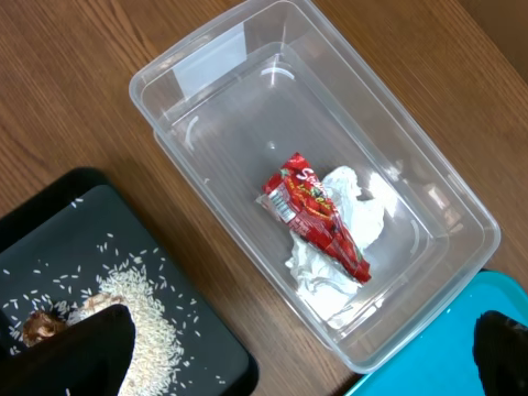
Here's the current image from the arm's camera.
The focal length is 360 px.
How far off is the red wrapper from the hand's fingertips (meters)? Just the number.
0.243
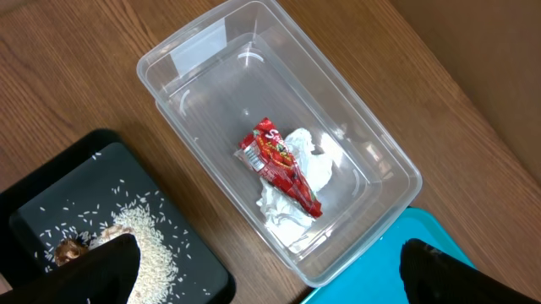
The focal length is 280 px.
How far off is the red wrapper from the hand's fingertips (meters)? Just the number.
0.243
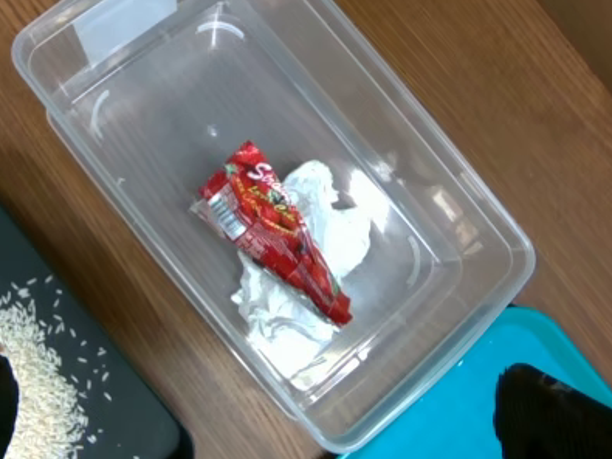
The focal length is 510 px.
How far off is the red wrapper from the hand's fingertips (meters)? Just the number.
0.244
